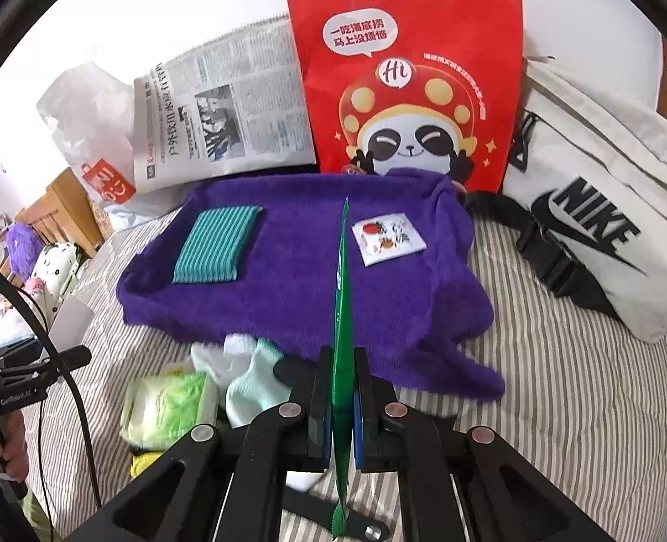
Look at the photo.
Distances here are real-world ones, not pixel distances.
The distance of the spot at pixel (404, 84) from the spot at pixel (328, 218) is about 173 millimeters.
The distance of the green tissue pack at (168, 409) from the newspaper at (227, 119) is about 331 millimeters.
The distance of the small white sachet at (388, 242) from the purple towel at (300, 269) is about 90 millimeters.
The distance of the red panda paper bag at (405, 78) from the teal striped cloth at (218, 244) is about 267 millimeters.
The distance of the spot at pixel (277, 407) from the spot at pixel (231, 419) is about 106 millimeters.
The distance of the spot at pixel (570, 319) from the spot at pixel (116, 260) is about 619 millimeters.
